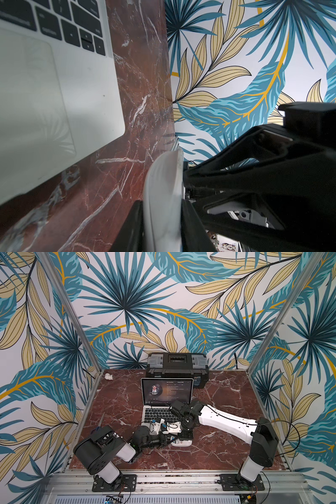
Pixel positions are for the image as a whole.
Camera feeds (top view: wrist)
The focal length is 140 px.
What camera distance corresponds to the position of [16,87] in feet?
0.263

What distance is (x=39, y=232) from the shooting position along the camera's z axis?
9.6cm

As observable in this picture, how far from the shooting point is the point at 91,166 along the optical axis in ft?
0.483

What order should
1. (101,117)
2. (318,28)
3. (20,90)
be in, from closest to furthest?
(20,90), (101,117), (318,28)

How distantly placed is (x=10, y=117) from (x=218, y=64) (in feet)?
2.233

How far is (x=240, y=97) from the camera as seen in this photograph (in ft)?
2.105

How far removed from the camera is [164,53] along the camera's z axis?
0.508m

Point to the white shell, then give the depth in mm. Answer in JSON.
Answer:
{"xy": [163, 196], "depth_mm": 85}

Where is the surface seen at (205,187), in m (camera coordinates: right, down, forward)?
(0.025, 0.038, 0.095)

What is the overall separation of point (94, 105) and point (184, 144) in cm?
64.0

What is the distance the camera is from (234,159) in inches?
4.67

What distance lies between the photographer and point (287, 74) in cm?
58.9

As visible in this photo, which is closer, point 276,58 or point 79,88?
point 79,88

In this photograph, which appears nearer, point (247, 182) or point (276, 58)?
point (247, 182)

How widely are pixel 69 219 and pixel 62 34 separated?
14.7 cm

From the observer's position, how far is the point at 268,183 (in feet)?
0.263

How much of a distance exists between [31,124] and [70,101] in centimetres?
3.4

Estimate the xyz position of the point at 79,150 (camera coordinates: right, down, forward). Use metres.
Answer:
(-0.079, 0.021, 0.122)
